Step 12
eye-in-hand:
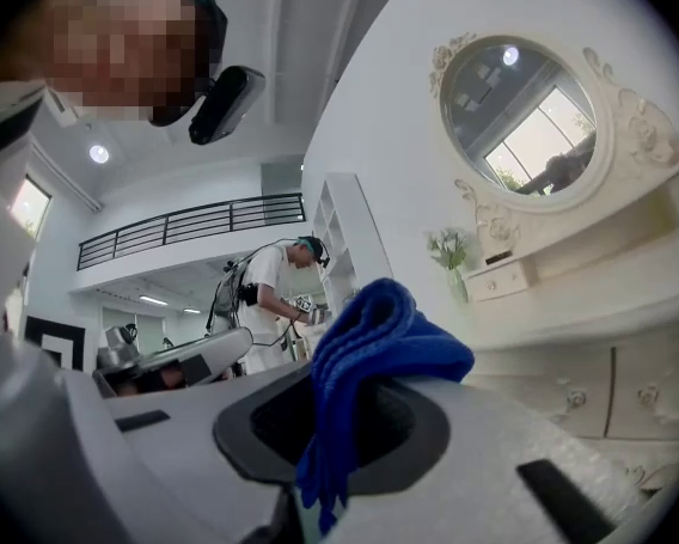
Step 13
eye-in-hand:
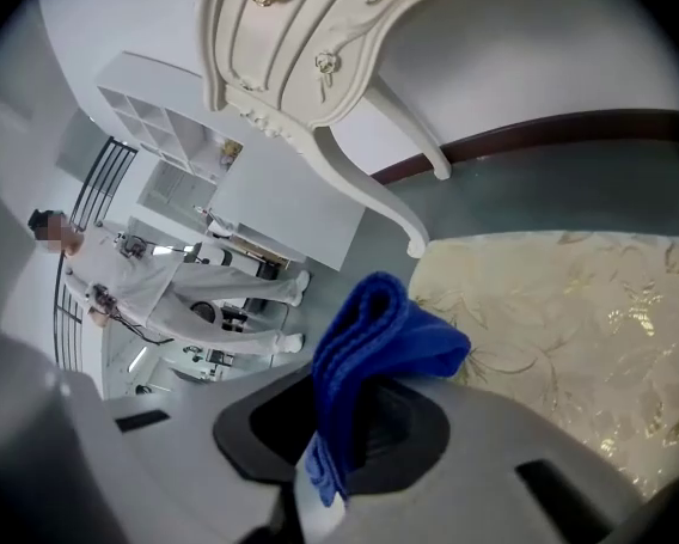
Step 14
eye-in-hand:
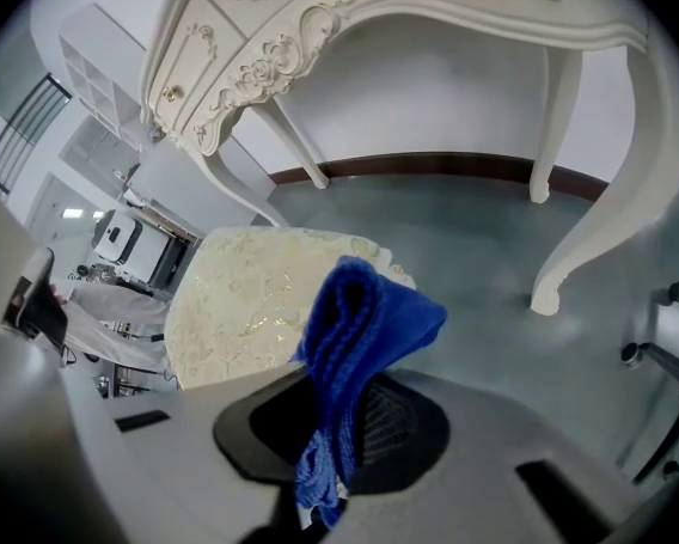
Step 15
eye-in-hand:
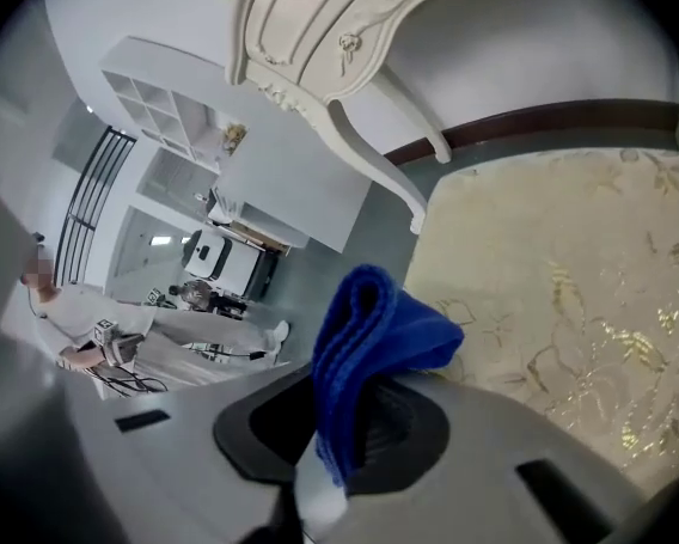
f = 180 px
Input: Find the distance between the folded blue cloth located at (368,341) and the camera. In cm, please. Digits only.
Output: 8
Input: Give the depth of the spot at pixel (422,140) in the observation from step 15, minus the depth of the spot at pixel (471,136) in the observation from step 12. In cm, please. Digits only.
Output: 23
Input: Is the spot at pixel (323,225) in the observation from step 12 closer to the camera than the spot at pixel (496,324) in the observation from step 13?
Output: no
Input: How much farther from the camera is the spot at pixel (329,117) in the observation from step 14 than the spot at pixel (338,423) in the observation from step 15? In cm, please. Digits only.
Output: 53
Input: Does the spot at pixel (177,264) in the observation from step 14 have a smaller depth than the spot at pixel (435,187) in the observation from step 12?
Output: no
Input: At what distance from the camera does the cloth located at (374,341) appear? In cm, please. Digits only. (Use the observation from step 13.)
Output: 8
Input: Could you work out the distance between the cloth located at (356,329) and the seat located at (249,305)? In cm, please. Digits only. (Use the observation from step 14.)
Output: 11
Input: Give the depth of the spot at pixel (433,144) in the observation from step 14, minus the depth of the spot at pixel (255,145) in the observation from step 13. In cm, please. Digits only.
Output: -18
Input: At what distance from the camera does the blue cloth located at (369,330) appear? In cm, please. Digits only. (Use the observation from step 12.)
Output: 8
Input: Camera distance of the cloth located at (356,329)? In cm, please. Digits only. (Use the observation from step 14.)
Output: 8
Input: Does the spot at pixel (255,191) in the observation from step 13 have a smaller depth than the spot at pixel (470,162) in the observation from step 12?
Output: no
